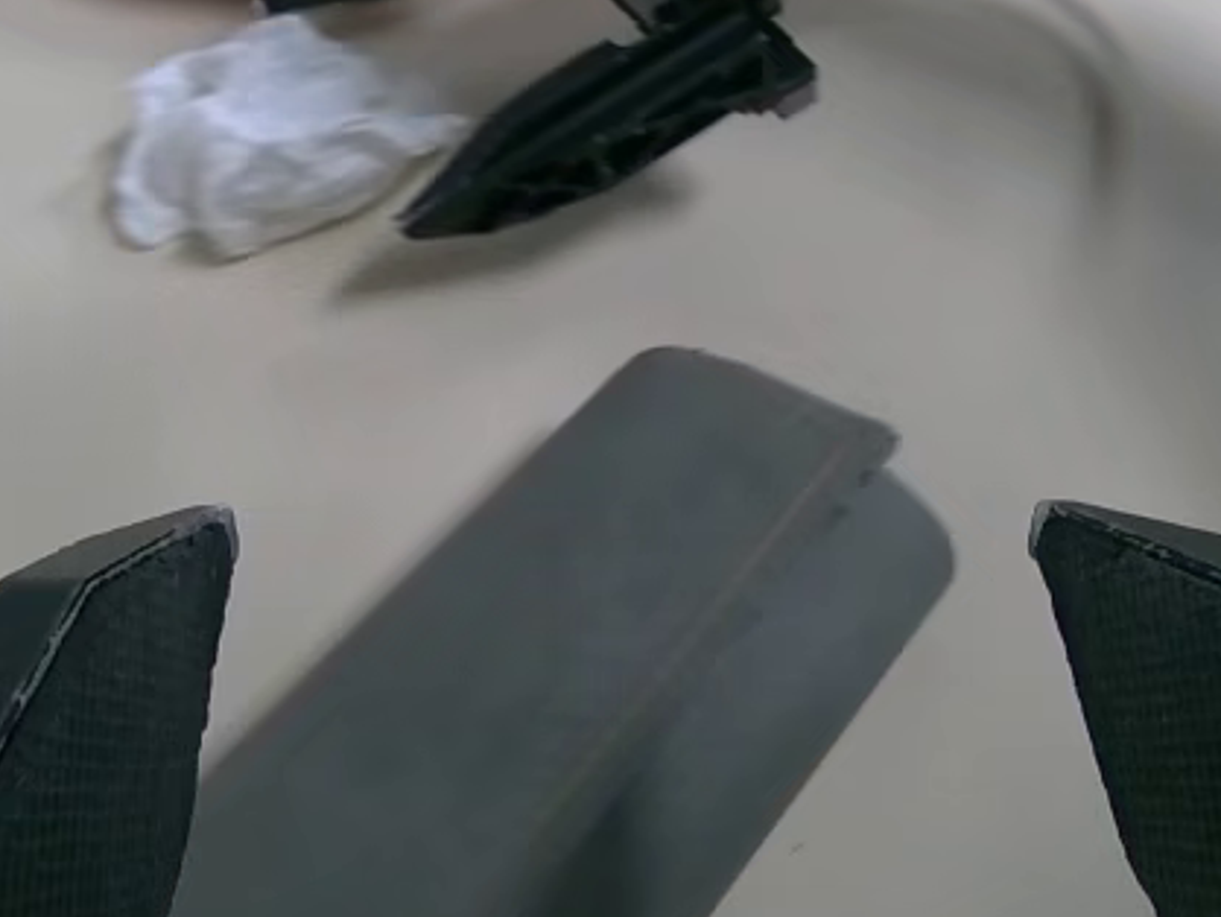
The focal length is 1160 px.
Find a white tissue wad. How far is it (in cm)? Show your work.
Pixel: (273, 132)
Endpoints: (115, 201), (398, 77)
Apparent size = sqrt((398 - 115)^2 + (201 - 77)^2) = 309 px
Real size: about 6.8 cm
Depth = focal length * real size / apparent size = 1160 * 6.8 / 309 = 25.5 cm
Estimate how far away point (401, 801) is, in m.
0.14
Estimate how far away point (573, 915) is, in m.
0.14
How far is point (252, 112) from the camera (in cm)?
24.2
